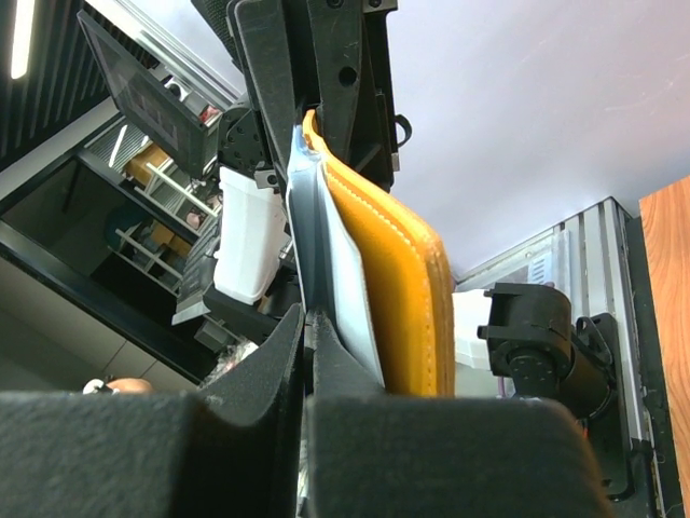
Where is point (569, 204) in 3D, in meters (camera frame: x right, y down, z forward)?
(0.323, -0.079, 0.677)

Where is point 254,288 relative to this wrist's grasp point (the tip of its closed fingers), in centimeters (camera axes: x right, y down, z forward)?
(-8.2, 1.2, 32.9)

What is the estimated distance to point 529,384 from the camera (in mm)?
416

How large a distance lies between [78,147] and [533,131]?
4475 millimetres

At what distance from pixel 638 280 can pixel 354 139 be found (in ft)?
1.561

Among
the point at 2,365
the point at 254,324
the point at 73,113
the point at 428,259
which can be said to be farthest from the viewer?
the point at 73,113

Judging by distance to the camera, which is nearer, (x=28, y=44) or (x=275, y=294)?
(x=275, y=294)

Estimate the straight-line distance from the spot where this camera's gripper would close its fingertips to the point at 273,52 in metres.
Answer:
0.120

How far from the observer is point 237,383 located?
0.083m

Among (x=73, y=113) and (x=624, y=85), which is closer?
(x=624, y=85)

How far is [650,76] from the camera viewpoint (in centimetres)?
53.3

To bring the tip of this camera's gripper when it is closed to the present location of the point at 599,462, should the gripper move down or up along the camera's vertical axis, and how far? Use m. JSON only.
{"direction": "down", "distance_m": 0.162}

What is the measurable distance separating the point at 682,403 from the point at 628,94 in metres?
0.354

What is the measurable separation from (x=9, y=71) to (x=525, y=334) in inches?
148.09

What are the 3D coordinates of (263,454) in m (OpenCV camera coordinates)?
(-0.010, 0.023, 0.055)

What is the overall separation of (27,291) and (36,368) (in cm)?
69.2

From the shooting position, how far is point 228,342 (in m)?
4.318

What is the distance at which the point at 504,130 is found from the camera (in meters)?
0.632

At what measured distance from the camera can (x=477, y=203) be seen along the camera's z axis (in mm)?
728

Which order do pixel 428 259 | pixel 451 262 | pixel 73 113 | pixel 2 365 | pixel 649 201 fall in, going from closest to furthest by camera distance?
pixel 428 259
pixel 649 201
pixel 451 262
pixel 2 365
pixel 73 113

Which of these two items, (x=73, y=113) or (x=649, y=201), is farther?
(x=73, y=113)

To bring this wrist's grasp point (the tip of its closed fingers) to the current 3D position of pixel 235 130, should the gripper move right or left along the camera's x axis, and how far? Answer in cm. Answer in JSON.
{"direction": "left", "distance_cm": 6.6}

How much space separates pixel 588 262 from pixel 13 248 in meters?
4.208

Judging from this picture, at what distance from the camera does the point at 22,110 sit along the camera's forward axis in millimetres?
3432

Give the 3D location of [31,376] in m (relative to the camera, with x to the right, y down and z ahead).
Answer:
(-2.696, 1.007, 3.860)

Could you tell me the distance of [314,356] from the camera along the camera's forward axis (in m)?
0.099

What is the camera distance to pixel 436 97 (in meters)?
0.631
